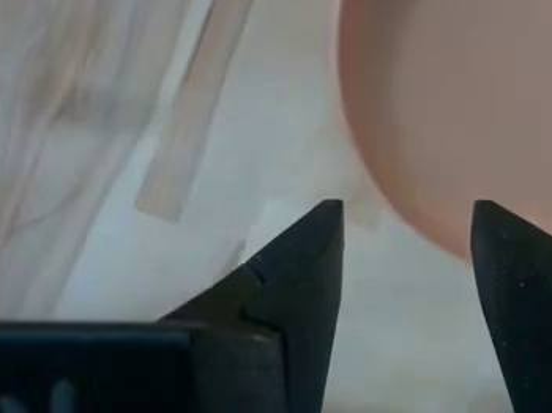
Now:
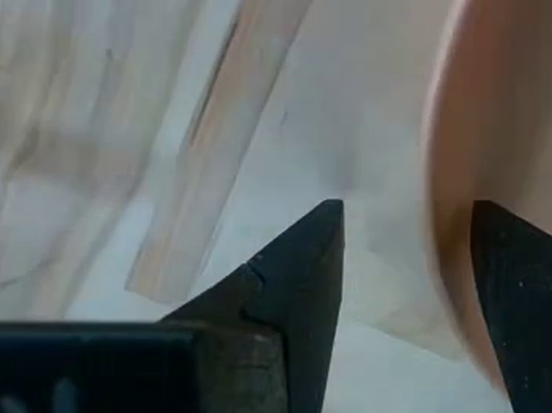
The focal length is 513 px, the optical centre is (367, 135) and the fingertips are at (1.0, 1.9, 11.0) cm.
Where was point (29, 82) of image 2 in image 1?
[71, 57]
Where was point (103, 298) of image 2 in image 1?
[118, 218]
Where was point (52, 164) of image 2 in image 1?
[84, 114]
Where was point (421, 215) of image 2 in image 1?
[341, 124]
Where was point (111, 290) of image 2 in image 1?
[124, 210]
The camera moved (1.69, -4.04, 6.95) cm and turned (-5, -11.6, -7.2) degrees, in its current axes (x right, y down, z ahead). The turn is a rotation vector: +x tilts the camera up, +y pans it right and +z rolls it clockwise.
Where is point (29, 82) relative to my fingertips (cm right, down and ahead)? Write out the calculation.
In image 1: (71, 57)
Lens distortion: small
With the camera's turn undone = (71, 57) rotated by (5, 11.6, 7.2) degrees = (206, -9)
Shift in x = 206 - 29 = 177 px
Pixels from centre = 206 - 367 = -161 px
Depth = (focal length · move right - pixels from centre · move ahead) / shift = (513 · 1.69 - (-161) · 6.95) / 177 = (866.97 - (-1118.95)) / 177 = 1985.92 / 177 = 11.2 cm
Right of the camera = (x - centre x) · depth / focal length = (29 - 367) · 11.2 / 513 = -7.4 cm
Down from the camera = (y - centre y) · depth / focal length = (82 - 135) · 11.2 / 513 = -1.2 cm
Offset = (right, down, depth) - fingertips = (-7.4, -1.2, 11.2) - (1.0, 1.9, 11.0) = (-8.4, -3.1, 0.2) cm
Is that point where the fingertips would close? no
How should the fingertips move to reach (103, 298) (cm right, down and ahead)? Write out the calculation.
In image 1: (118, 218)
Lens distortion: small
With the camera's turn undone = (118, 218) rotated by (5, 11.6, 7.2) degrees = (233, 145)
Shift in y = 145 - 298 = -153 px
Pixels from centre = 145 - 135 = 10 px
Depth = (focal length · move down - pixels from centre · move ahead) / shift = (513 · (-4.04) - 10 · 6.95) / (-153) = (-2072.52 - 69.5) / (-153) = -2142.02 / (-153) = 14.0 cm
Right of the camera = (x - centre x) · depth / focal length = (103 - 367) · 14.0 / 513 = -7.2 cm
Down from the camera = (y - centre y) · depth / focal length = (298 - 135) · 14.0 / 513 = 4.4 cm
Offset = (right, down, depth) - fingertips = (-7.2, 4.4, 14.0) - (1.0, 1.9, 11.0) = (-8.2, 2.5, 3.0) cm
Is that point where the fingertips would close? no
